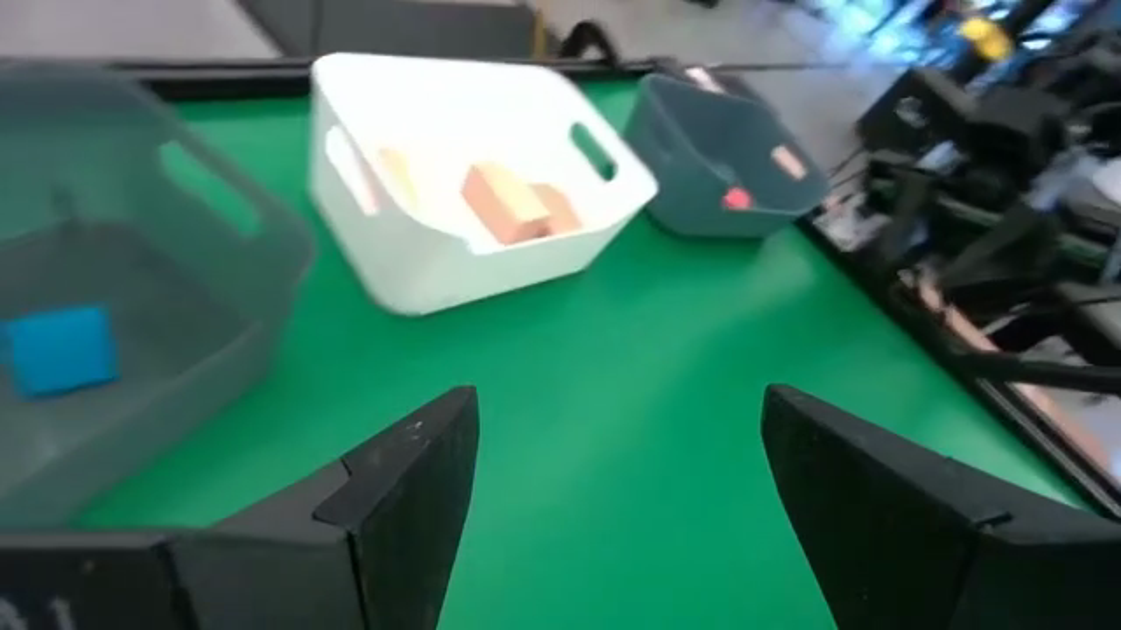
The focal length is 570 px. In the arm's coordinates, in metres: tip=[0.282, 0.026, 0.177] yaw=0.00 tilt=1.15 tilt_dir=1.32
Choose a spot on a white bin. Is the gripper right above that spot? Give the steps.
White bin: at (466, 175)
Spot straight below the gripper: below the picture
Error right in the picture ≈ -0.007 m
Error up in the picture ≈ 0.279 m
Picture right, in the arm's axes = (cos(yaw), sin(yaw)) = (cos(0.00), sin(0.00)) = (1.000, 0.000)
Picture up, in the arm's axes = (-sin(yaw), cos(yaw)) = (0.000, 1.000)
Move = error right × picture right + error up × picture up = -0.007 × (1.000, 0.000) + 0.279 × (0.000, 1.000) = (-0.007, 0.279) m
New position = tip + move = (0.282, 0.026) + (-0.007, 0.279) = (0.275, 0.305) m
Length of the move = √((-0.007)² + 0.279²) = 0.279 m
Lined up (within 0.02 m)? 0.279 ≥ 0.02, so no
